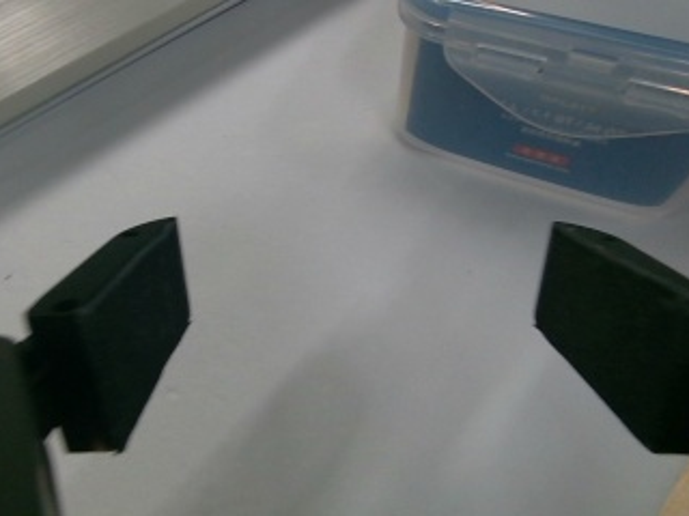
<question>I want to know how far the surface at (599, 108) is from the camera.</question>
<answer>144 millimetres</answer>
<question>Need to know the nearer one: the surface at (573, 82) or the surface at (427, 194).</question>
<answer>the surface at (573, 82)</answer>
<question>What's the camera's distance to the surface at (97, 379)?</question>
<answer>71 millimetres</answer>
